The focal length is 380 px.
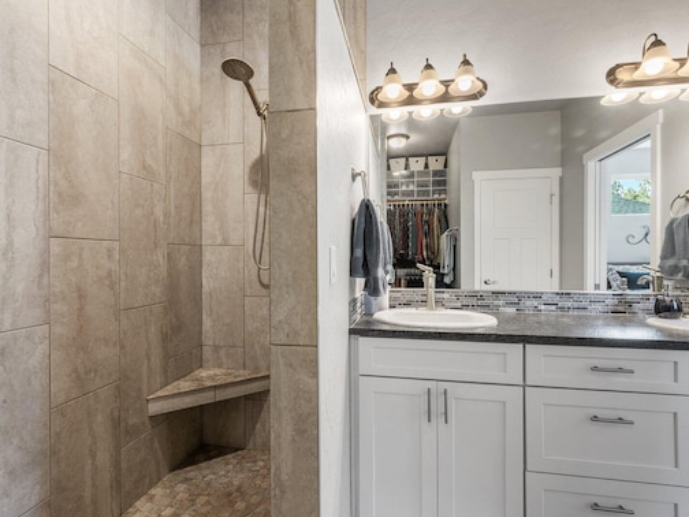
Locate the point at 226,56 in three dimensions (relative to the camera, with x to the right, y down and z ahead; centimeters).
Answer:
(-73, -124, 237)

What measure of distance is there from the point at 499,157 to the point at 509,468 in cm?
147

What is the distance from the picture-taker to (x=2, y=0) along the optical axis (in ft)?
3.92

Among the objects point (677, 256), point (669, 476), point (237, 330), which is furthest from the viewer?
point (237, 330)

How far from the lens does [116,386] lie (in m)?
1.68

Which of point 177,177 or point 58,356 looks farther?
point 177,177

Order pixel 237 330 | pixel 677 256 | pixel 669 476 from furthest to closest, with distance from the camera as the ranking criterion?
pixel 237 330, pixel 677 256, pixel 669 476

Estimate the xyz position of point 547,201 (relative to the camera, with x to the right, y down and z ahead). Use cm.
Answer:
(104, -29, 199)

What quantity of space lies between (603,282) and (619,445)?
0.86 meters

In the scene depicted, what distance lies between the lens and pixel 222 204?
234cm

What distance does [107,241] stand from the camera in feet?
5.38

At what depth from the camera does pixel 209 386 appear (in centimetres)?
205

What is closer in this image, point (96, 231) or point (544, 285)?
point (96, 231)

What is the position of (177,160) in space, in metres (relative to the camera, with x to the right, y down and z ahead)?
(-0.94, -0.54, 2.13)

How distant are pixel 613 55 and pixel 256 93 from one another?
190cm

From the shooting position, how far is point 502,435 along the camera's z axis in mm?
1466

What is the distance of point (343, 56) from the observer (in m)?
1.43

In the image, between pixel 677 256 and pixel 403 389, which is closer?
pixel 403 389

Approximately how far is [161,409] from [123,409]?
0.70 feet

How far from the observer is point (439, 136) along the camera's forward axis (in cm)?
211

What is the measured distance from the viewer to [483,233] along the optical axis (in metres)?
2.05

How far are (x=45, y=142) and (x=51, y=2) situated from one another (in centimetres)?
52

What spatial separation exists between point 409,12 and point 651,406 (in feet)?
6.95
